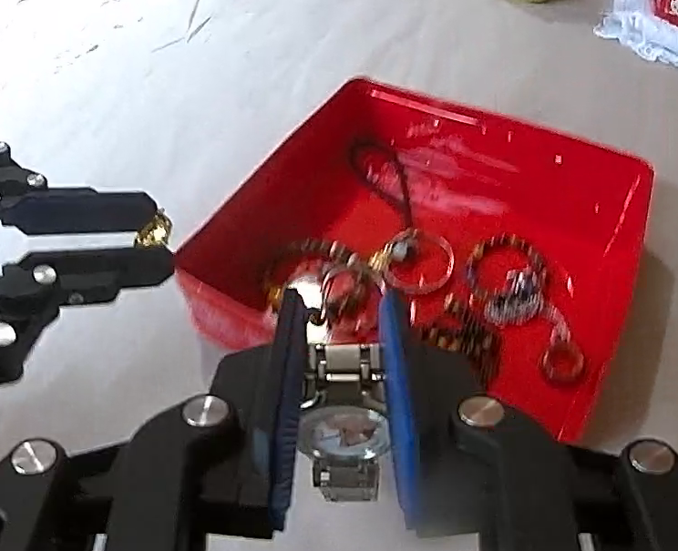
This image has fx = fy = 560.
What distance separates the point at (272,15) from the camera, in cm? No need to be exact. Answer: 64
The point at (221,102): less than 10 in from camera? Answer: nope
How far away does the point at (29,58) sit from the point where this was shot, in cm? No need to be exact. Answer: 131
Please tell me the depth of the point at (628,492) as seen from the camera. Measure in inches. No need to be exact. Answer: 3
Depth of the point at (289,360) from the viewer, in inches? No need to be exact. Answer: 4
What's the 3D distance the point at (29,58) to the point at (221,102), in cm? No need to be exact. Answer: 116
